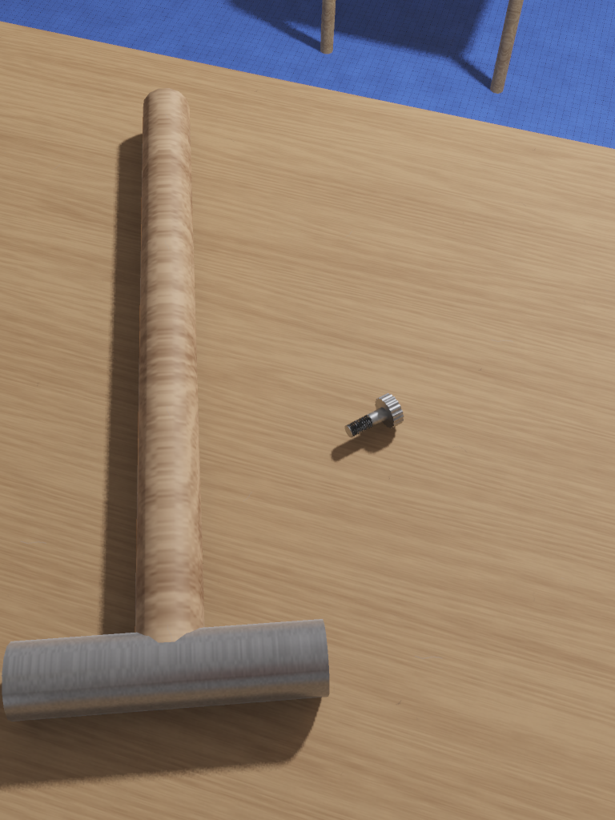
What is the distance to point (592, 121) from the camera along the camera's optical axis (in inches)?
78.74

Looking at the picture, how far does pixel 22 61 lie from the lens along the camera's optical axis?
22.19 inches

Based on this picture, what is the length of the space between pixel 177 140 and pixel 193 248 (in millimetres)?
68

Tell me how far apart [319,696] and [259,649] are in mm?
29

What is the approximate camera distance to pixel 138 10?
218.3 cm

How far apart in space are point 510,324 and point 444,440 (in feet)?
0.249

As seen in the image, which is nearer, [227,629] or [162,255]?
[227,629]

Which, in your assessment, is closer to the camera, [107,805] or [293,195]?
[107,805]

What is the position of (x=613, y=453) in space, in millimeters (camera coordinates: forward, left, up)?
(416, -131, -19)

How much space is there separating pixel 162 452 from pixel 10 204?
0.192 metres

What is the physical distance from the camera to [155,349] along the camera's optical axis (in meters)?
0.410

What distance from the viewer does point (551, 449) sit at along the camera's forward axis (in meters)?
0.416

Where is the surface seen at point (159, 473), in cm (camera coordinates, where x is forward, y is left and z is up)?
(37.4, 5.7, -2.5)

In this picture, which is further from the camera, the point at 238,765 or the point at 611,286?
the point at 611,286

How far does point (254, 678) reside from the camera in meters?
0.331

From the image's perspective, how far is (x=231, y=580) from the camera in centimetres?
37.6

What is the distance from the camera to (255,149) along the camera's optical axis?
1.720 feet
